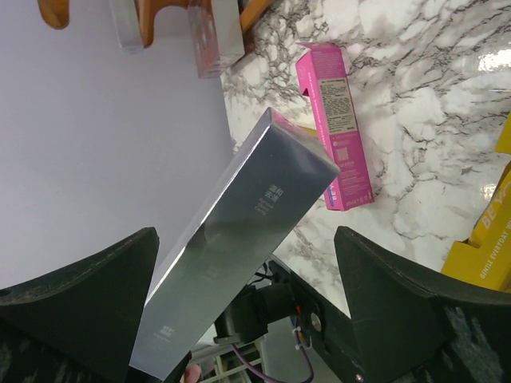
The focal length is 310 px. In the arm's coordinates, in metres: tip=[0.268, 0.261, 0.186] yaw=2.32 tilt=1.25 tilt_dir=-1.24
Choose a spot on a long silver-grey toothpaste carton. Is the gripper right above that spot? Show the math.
Long silver-grey toothpaste carton: pixel (281, 171)
Going straight down, the gripper lands at: (244, 234)
Error right in the image: about 0.005 m
Error up in the image: about 0.032 m
Image right, in the arm's axes = (cos(yaw), sin(yaw)) = (cos(2.32), sin(2.32)) = (-0.681, 0.732)
Image up, in the arm's axes = (-sin(yaw), cos(yaw)) = (-0.732, -0.681)
Move = error right * image right + error up * image up = 0.005 * (-0.681, 0.732) + 0.032 * (-0.732, -0.681) = (-0.027, -0.018) m
Target = tip + move = (0.268, 0.261) + (-0.027, -0.018) = (0.241, 0.243) m
Distance to move = sqrt((-0.027)^2 + (-0.018)^2) = 0.032 m
Lined up (within 0.02 m)? 0.032 >= 0.02, so no
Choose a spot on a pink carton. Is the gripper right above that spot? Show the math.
Pink carton: pixel (322, 71)
Going straight down, the gripper lands at: (244, 234)
Error right in the image: about -0.160 m, ignoring height (the point only appears right of the landing spot because of the viewpoint)
Error up in the image: about 0.052 m
Image right, in the arm's axes = (cos(yaw), sin(yaw)) = (cos(2.32), sin(2.32)) = (-0.681, 0.732)
Image up, in the arm's axes = (-sin(yaw), cos(yaw)) = (-0.732, -0.681)
Move = error right * image right + error up * image up = -0.160 * (-0.681, 0.732) + 0.052 * (-0.732, -0.681) = (0.071, -0.153) m
Target = tip + move = (0.268, 0.261) + (0.071, -0.153) = (0.339, 0.108) m
Distance to move = sqrt(0.071^2 + (-0.153)^2) = 0.169 m
Lined up (within 0.02 m)? 0.169 >= 0.02, so no
